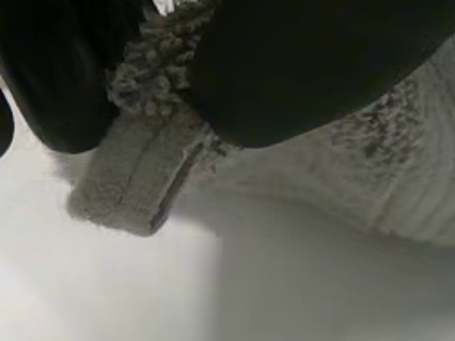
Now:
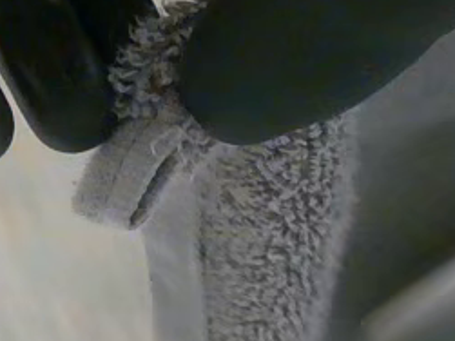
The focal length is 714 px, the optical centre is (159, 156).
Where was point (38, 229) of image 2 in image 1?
out of view
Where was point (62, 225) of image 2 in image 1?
out of view
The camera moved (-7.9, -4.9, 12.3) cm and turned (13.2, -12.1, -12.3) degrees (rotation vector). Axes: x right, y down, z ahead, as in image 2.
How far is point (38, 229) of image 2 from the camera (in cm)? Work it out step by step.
Same point in image 1: out of view, so can't triangulate
Estimated depth: about 54.8 cm
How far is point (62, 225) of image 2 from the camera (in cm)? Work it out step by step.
Same point in image 1: out of view, so can't triangulate
Estimated depth: about 55.0 cm
